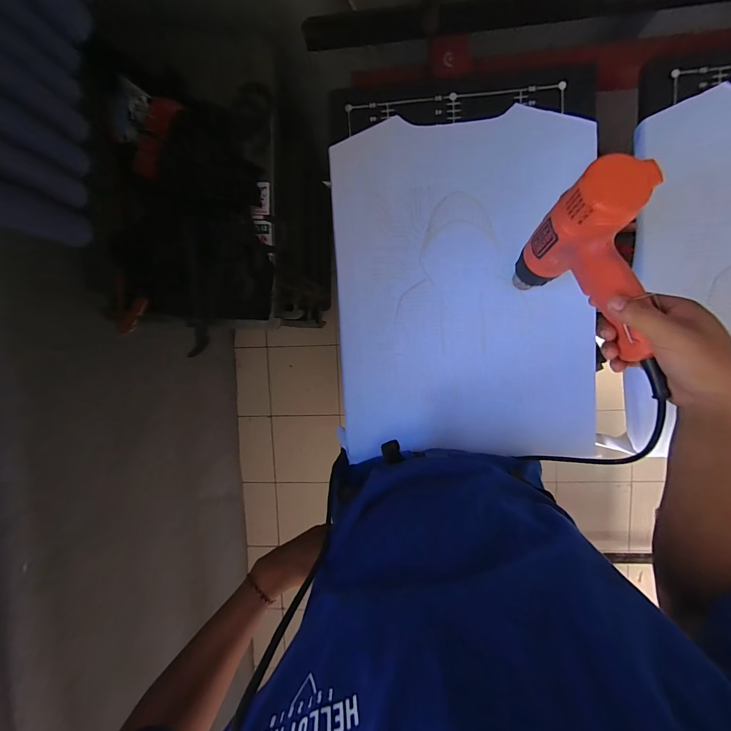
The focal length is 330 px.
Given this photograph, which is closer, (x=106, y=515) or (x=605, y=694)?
(x=605, y=694)

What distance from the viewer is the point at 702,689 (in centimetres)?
17.9

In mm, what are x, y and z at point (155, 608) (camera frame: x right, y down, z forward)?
(-621, 722, 967)

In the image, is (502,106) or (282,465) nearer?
(502,106)

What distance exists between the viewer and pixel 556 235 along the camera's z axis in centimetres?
34.8

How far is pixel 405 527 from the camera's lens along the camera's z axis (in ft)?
1.070

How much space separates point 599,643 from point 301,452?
1.454m

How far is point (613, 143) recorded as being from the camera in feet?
1.739

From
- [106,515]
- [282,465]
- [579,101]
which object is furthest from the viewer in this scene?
[282,465]

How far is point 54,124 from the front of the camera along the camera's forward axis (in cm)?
27.1

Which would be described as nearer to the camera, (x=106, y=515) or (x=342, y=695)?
(x=342, y=695)

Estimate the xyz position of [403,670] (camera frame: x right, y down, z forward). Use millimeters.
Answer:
(23, 186, 198)

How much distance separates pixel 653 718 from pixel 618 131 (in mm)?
710

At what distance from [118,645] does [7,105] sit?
1.156 m

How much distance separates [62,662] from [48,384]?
0.529m

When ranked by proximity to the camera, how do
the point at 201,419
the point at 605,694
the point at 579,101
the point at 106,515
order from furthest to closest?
the point at 201,419, the point at 106,515, the point at 579,101, the point at 605,694

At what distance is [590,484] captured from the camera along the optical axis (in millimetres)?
1411

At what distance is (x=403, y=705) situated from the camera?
18.3cm

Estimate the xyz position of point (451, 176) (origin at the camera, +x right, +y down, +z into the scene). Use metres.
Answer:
(0.133, -0.295, 0.507)

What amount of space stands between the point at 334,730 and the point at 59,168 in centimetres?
45.7

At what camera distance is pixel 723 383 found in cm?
25.5

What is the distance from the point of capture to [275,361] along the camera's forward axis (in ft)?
4.892

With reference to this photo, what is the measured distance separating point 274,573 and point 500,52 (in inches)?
40.09
